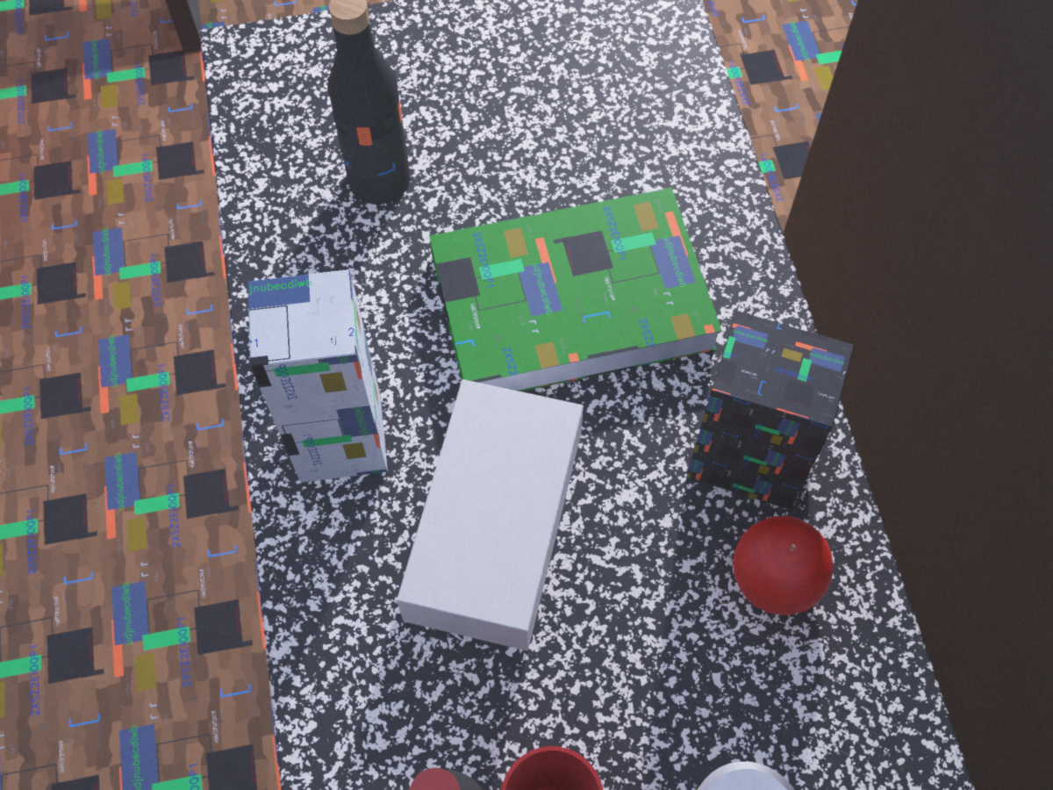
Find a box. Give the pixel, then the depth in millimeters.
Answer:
[770, 409], 914 millimeters

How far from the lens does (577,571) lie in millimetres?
1031

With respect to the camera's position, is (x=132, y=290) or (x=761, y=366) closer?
(x=761, y=366)

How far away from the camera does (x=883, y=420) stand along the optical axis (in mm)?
1627

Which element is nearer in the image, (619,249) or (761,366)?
(761,366)

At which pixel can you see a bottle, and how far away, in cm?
[366, 109], 107.0 cm

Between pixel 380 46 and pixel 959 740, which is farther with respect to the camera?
pixel 959 740

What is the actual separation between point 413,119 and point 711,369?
0.392 m

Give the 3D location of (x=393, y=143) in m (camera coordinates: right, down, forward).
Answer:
(-0.119, -0.226, 1.127)

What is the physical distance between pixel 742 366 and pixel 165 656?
1.259 meters

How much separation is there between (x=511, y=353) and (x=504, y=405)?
6.5cm

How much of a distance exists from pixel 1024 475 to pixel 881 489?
1.368ft

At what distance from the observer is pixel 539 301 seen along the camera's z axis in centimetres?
110.4

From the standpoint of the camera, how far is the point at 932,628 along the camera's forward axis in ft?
5.200

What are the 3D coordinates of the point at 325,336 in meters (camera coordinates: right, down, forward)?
(-0.142, -0.041, 0.887)

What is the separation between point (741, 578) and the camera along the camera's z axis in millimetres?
982

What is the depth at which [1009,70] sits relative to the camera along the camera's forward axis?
1152 mm

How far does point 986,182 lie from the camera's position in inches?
48.57

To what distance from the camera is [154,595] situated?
1.929 m
